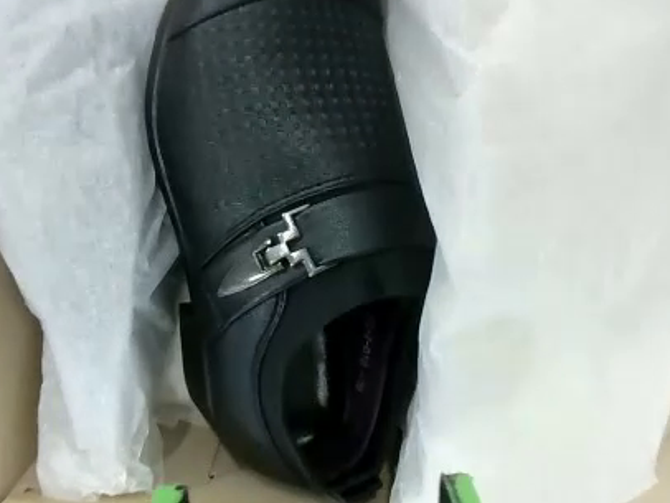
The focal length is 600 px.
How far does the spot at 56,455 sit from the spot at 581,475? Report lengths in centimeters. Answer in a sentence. The real-world distance between the spot at 581,475 and the spot at 56,455 is approximately 25.3cm.
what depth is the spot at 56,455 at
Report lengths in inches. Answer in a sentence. Measured from the camera, the spot at 56,455 is 10.0in away.
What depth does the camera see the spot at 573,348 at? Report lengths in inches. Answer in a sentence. The z-distance from the camera to the spot at 573,348 is 8.6in.
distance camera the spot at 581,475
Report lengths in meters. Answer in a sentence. The camera is separated from the spot at 581,475 by 0.254m.
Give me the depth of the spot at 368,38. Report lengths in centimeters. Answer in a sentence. The depth of the spot at 368,38 is 20.5cm.
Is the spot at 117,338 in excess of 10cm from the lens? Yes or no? Yes
